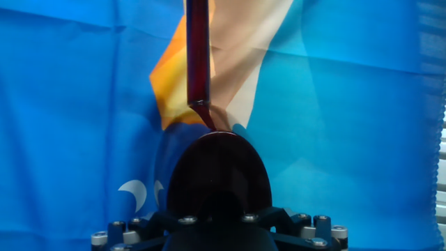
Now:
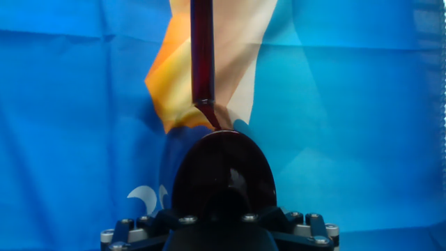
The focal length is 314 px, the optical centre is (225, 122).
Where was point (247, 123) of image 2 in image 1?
[245, 127]
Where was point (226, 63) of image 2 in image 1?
[231, 66]
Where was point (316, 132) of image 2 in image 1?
[313, 143]
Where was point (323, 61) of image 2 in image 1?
[326, 74]
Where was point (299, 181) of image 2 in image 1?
[291, 190]
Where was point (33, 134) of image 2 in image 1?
[34, 115]
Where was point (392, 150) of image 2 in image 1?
[386, 169]
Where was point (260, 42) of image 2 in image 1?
[267, 48]
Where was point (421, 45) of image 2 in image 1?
[424, 69]
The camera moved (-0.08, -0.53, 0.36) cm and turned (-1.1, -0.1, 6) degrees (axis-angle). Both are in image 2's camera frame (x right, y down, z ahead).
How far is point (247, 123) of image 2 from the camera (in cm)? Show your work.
Same point in image 1: (245, 127)
Lens distortion: small
With the camera's turn undone = (245, 127) rotated by (1.1, 0.1, -6) degrees = (246, 119)
Parallax in y = 119 - 123 = -4 px, too small to triangulate
Depth ≈ 36.1 cm
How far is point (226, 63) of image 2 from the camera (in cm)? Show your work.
Same point in image 1: (231, 66)
Lens distortion: small
With the camera's turn undone = (231, 66) rotated by (1.1, 0.1, -6) degrees = (225, 59)
Parallax in y = 59 - 63 = -4 px, too small to triangulate
Depth ≈ 35.6 cm
